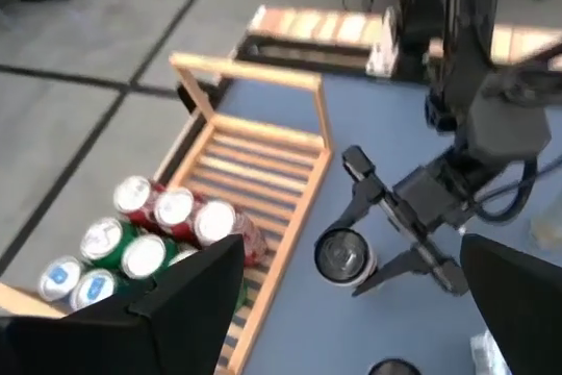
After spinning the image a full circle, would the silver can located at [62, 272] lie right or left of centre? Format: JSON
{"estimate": "left"}
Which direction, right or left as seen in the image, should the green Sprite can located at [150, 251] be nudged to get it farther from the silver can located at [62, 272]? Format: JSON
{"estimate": "right"}
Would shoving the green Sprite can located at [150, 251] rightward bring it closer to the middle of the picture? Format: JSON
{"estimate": "yes"}
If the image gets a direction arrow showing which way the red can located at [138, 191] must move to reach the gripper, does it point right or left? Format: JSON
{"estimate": "right"}
